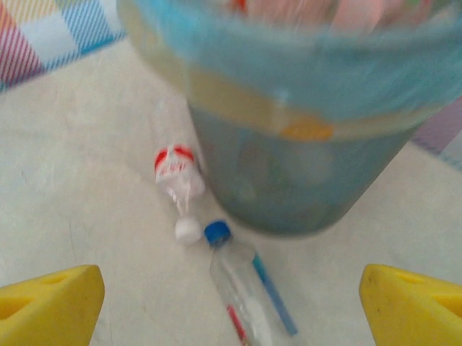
Of the blue-capped bottle at (248, 288) and the red-labelled bottle at (177, 173), how many sit further left in the photo than the red-labelled bottle at (177, 173): one or none?
[A] none
[B] one
A
If someone meant to list the red-labelled bottle at (177, 173) and the blue-capped bottle at (248, 288) from right to left but mistakenly went left to right, which would they name first, the red-labelled bottle at (177, 173) or the blue-capped bottle at (248, 288)?
[A] the blue-capped bottle
[B] the red-labelled bottle
B
With y growing downward, would a filter keeping objects whose y is smaller than the y of the red-labelled bottle at (177, 173) keep the blue-capped bottle at (248, 288)?
[A] no
[B] yes
A
If pixels are streamed from the bottom row upward, does the red-labelled bottle at (177, 173) arrive after the blue-capped bottle at (248, 288)?
[A] yes
[B] no
A
